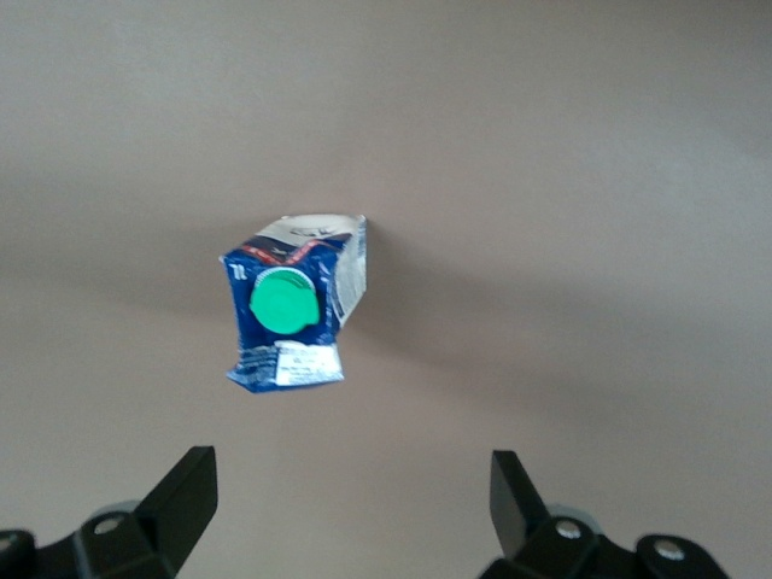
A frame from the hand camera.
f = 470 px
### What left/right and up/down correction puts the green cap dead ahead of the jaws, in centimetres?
4.2 cm left; 4.5 cm up.

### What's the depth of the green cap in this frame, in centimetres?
About 23.7 cm.

